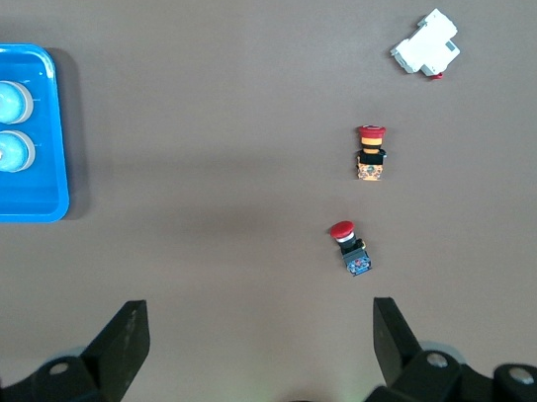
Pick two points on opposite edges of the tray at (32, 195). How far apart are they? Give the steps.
True size ≈ 25.9 cm
Edges: (18, 44), (18, 221)
Size in the image = 221 - 44 = 177 px
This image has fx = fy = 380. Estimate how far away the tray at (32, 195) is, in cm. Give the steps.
Depth = focal length · true size / size in the image = 380 · 25.9 / 177 = 55.6 cm
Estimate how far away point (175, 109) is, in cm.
57.3
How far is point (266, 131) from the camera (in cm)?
57.4
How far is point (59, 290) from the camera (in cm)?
63.4
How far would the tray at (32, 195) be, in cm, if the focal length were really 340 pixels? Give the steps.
Depth = focal length · true size / size in the image = 340 · 25.9 / 177 = 49.8 cm
